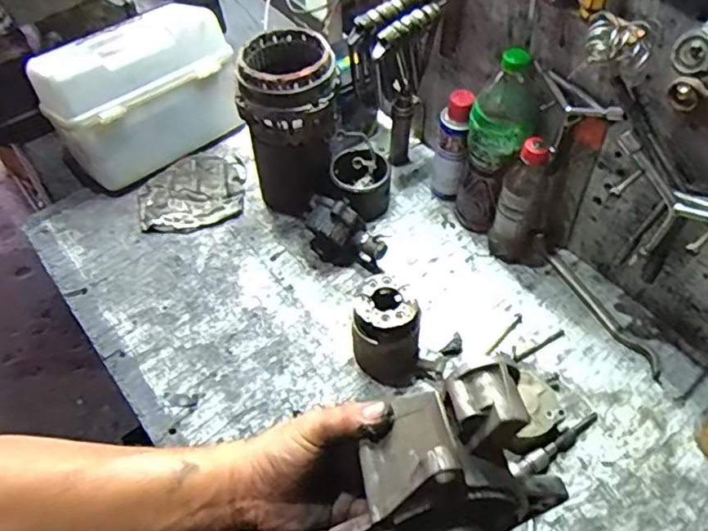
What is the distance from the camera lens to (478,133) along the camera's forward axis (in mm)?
731

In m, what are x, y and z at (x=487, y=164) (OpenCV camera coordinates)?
(0.172, -0.130, 0.760)

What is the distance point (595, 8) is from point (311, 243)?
1.524 ft

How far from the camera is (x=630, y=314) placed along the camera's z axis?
77.6 cm

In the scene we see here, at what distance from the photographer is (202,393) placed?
71.2cm

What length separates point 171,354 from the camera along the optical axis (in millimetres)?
745

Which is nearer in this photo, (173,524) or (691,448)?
(173,524)

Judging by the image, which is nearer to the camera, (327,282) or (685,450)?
(685,450)

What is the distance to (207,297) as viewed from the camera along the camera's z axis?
795mm

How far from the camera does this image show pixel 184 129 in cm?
92.3

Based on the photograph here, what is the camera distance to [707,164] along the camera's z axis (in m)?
0.597

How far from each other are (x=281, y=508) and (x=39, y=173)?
787 mm

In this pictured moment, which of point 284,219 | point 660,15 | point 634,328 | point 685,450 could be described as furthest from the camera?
point 284,219

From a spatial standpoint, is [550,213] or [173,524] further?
[550,213]

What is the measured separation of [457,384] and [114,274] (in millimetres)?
591

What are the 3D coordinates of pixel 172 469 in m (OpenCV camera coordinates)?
(-0.133, 0.149, 0.440)

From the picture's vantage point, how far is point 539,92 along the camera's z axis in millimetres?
723

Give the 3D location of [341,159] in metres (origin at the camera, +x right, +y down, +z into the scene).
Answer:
(-0.018, -0.156, 0.870)

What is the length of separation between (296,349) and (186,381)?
138 millimetres

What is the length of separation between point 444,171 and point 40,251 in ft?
1.932

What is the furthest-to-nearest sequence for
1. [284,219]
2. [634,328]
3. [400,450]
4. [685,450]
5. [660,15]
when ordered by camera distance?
[284,219]
[634,328]
[685,450]
[660,15]
[400,450]

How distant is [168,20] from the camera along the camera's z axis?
0.903m

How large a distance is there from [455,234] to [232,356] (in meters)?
0.357
